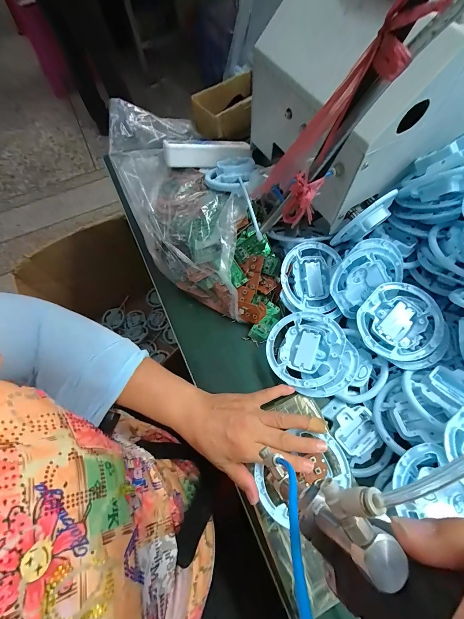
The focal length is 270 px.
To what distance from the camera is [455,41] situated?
0.233m

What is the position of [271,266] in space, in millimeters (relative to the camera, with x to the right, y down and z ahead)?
(63, -65, 419)

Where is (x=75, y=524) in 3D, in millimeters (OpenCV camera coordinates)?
(-95, 132, 169)

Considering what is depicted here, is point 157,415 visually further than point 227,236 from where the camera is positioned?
No

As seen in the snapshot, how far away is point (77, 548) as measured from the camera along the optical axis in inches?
6.48

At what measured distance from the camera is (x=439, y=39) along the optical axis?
231 millimetres

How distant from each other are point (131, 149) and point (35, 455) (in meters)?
0.472

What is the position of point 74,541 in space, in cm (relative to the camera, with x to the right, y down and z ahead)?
(-9.4, 14.0, 16.5)

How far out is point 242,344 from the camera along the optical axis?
16.61 inches

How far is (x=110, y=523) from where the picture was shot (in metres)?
0.189

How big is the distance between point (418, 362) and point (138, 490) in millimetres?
352

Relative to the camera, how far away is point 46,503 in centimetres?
16.3

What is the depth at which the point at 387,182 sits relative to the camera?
1.219 ft

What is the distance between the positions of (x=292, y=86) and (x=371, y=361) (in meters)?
0.400

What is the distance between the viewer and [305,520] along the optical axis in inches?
5.15

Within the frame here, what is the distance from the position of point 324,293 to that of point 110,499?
13.76 inches

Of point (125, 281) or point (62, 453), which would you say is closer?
point (62, 453)

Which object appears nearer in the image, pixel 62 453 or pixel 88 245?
pixel 62 453

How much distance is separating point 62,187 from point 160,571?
5.664 ft

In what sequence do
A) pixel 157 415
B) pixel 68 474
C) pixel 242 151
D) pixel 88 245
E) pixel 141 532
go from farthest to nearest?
pixel 88 245 > pixel 242 151 > pixel 157 415 > pixel 141 532 > pixel 68 474

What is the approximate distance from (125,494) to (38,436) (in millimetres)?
89

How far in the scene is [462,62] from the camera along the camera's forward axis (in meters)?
0.253

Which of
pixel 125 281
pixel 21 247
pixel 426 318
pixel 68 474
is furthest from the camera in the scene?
pixel 21 247
